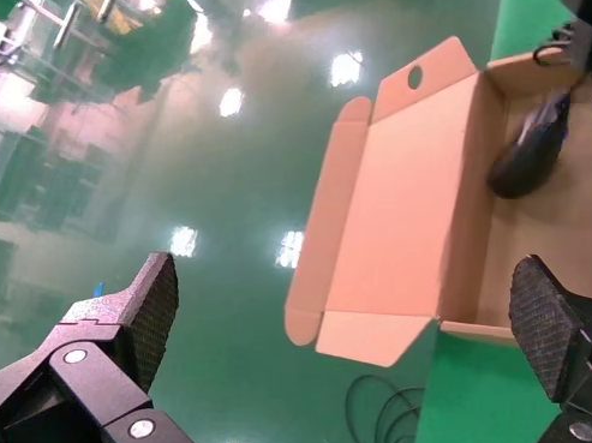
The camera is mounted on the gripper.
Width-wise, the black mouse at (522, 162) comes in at 3.6 centimeters.
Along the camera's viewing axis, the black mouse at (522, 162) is 43.5 centimeters out.
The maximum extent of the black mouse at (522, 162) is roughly 9.4 centimeters.
